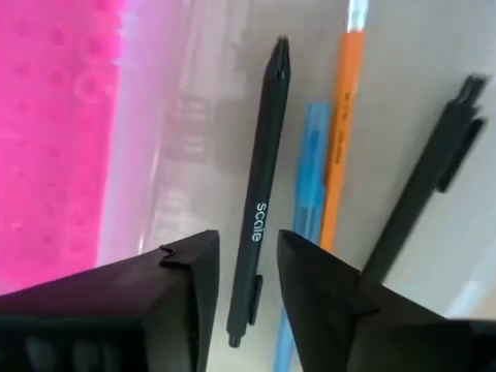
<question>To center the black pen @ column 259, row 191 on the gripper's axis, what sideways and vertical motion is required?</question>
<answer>Right: 1.1 centimeters, then up: 0.7 centimeters.</answer>
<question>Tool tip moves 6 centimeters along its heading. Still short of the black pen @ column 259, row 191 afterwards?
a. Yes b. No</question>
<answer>b</answer>
